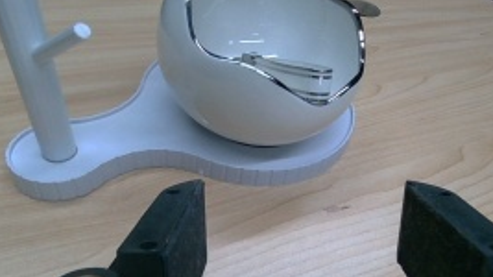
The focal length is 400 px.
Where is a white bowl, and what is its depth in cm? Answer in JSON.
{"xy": [261, 36], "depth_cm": 30.2}
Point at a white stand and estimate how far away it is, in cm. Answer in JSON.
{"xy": [65, 156], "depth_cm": 24.1}
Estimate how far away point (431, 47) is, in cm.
46.0
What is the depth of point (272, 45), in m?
0.31
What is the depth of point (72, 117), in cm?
28.9
